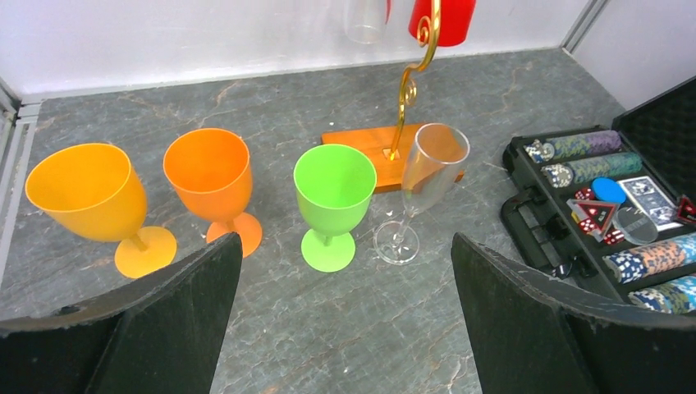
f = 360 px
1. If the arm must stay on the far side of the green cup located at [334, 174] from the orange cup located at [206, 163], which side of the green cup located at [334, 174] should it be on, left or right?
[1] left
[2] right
2
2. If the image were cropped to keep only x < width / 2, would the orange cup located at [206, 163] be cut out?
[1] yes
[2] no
2
